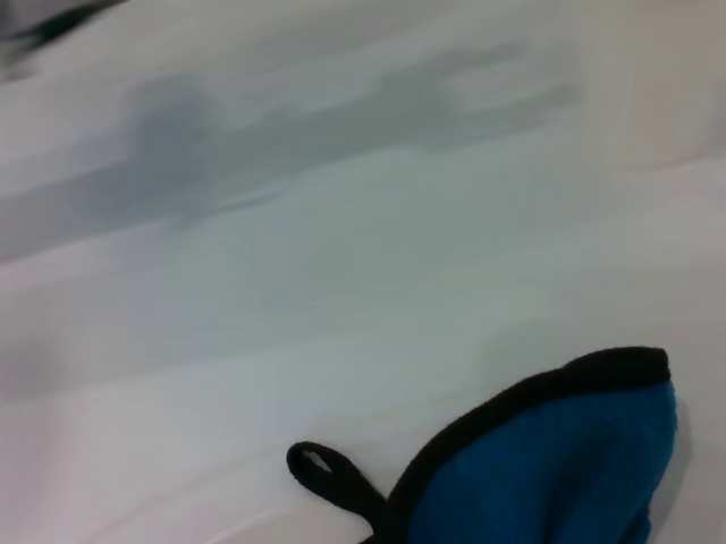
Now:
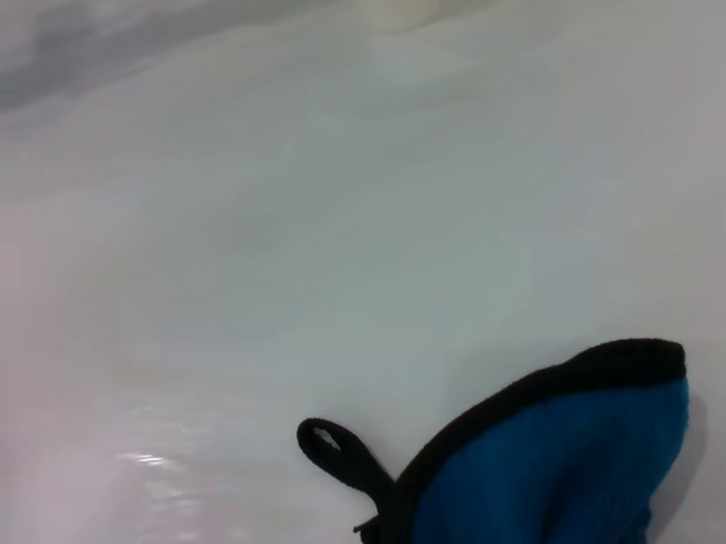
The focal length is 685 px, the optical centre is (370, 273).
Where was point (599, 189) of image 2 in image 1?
out of view
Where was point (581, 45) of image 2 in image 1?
out of view
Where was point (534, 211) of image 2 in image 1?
out of view
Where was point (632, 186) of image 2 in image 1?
out of view
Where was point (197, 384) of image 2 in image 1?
out of view
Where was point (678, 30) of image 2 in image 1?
out of view
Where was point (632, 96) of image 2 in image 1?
out of view
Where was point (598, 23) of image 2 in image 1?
out of view
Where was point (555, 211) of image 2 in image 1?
out of view
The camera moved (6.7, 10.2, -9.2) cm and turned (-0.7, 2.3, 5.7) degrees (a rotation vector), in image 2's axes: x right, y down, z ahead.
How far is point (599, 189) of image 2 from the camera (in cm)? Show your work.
Match in image 1: out of view, so can't triangulate
Estimated depth ≈ 33.4 cm
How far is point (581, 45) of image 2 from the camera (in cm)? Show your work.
Match in image 1: out of view, so can't triangulate
Estimated depth ≈ 36.5 cm
